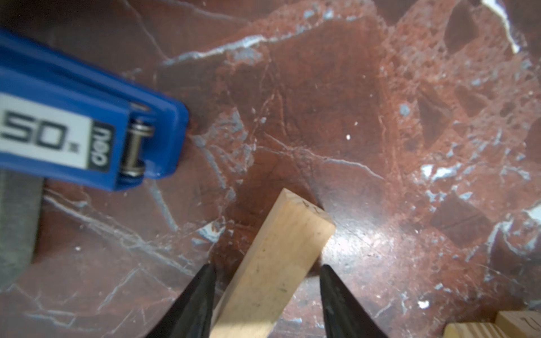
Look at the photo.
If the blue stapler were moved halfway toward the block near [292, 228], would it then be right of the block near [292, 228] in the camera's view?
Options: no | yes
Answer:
no
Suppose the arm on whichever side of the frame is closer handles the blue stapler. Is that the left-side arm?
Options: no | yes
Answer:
yes
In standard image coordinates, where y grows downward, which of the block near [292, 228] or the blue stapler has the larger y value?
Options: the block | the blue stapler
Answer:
the block
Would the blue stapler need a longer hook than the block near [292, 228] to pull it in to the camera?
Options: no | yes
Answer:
no
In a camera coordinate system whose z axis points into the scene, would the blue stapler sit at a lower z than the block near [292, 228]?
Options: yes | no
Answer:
yes
